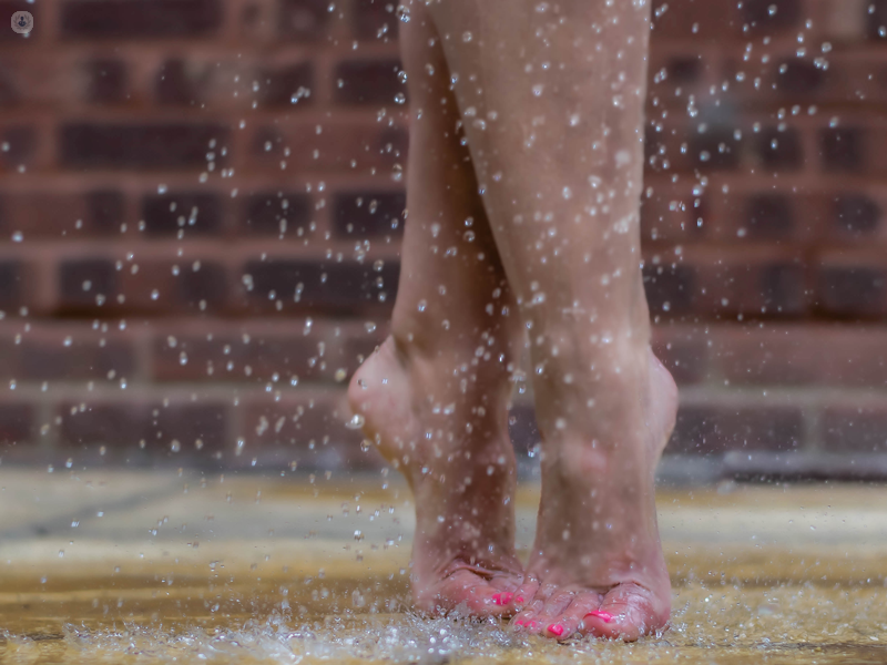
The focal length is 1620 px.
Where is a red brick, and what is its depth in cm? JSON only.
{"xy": [245, 355], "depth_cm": 178.4}
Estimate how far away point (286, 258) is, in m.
1.782
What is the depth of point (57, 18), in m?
1.817
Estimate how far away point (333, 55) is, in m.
1.789
